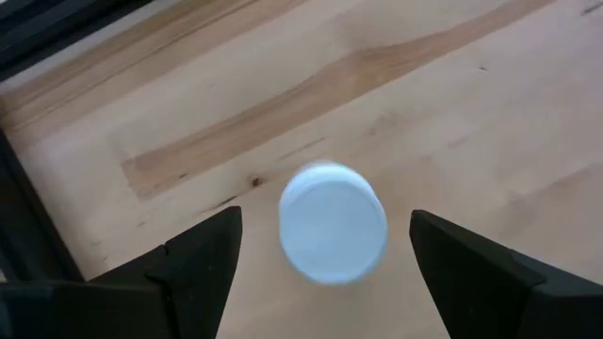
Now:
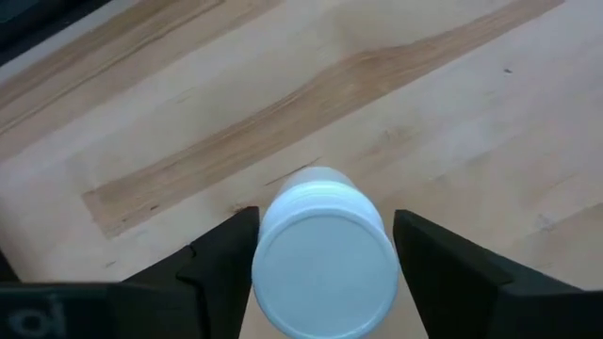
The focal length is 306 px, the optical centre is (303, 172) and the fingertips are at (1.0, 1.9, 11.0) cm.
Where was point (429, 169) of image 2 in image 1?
[416, 149]
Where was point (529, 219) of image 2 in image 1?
[499, 194]
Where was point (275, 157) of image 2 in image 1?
[289, 135]
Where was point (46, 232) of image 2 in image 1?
[87, 196]
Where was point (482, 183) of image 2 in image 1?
[461, 162]
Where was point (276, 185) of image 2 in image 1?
[289, 159]
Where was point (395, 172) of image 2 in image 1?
[388, 151]
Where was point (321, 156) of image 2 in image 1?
[327, 136]
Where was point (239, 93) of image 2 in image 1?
[259, 80]
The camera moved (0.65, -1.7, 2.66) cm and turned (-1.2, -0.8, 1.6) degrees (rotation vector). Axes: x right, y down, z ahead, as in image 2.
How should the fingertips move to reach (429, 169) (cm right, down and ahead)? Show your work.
In image 1: (416, 149)
Lens distortion: small
With the camera's turn undone = (416, 149) rotated by (1.2, 0.8, -1.6) degrees = (420, 139)
Disparity in y = 139 - 169 = -30 px
Pixels from centre = 139 - 172 = -33 px
Depth = (focal length * move down - pixels from centre * move ahead) / disparity = (306 * (-1.7) - (-33) * 2.66) / (-30) = (-520.2 - (-87.78)) / (-30) = -432.42 / (-30) = 14.4 cm
Right of the camera = (x - centre x) * depth / focal length = (429 - 303) * 14.4 / 306 = 5.9 cm
Down from the camera = (y - centre y) * depth / focal length = (169 - 172) * 14.4 / 306 = -0.1 cm
From the fingertips = (right, down, depth) - fingertips = (5.9, -0.1, 14.4) - (1.0, 1.9, 11.0) = (4.9, -2.0, 3.4) cm
Is that point where the fingertips would close? no
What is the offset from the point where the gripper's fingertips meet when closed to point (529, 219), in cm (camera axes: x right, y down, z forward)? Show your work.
In image 1: (499, 194)
Lens distortion: small
With the camera's turn undone = (499, 194) rotated by (1.2, 0.8, -1.6) degrees = (505, 182)
Disparity in y = 182 - 219 = -37 px
Pixels from centre = 182 - 172 = 10 px
Depth = (focal length * move down - pixels from centre * move ahead) / disparity = (306 * (-1.7) - 10 * 2.66) / (-37) = (-520.2 - 26.6) / (-37) = -546.8 / (-37) = 14.8 cm
Right of the camera: about 11.1 cm
Down from the camera: about 2.3 cm
From the fingertips = (right, down, depth) - fingertips = (11.1, 2.3, 14.8) - (1.0, 1.9, 11.0) = (10.1, 0.4, 3.8) cm
Is that point where the fingertips would close? no
